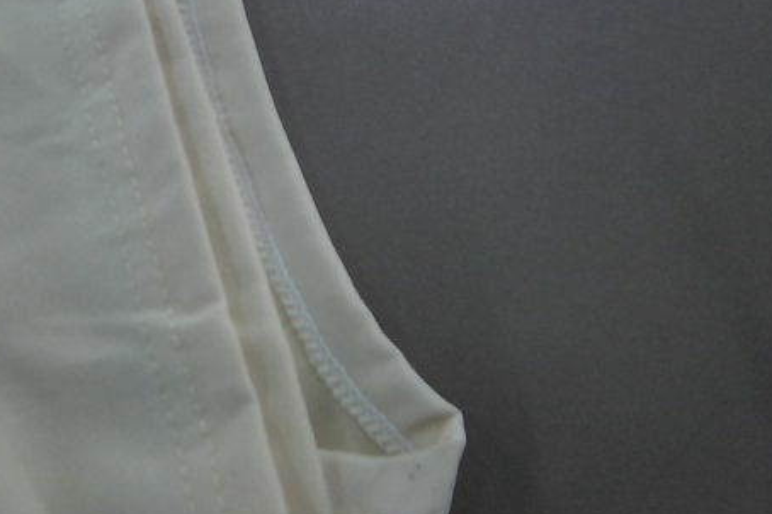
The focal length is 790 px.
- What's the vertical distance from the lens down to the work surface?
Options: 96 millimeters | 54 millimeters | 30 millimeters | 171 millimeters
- 171 millimeters
